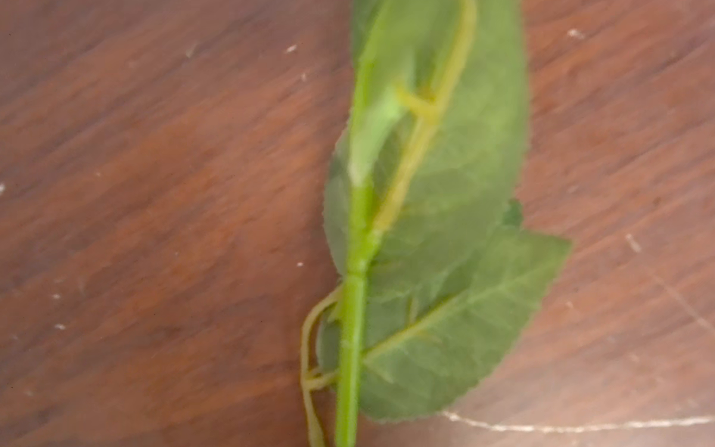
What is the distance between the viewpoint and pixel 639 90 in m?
0.099

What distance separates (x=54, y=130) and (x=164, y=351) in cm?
5.6

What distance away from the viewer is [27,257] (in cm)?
9.3

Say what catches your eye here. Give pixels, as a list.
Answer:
- leaves (443,157)

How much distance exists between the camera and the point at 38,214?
0.307 ft

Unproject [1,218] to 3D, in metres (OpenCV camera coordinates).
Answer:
(-0.087, -0.001, 0.093)

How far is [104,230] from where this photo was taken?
0.094m

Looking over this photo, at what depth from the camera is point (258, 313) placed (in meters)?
0.093

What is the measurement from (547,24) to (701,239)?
5.8 centimetres

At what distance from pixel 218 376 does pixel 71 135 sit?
0.065 m

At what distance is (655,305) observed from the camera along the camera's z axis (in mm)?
96

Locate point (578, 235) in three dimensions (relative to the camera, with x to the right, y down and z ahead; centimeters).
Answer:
(5.1, 0.3, 9.7)

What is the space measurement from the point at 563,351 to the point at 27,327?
0.424ft

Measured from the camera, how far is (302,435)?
0.300 ft

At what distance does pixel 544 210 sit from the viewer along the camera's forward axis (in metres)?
0.097
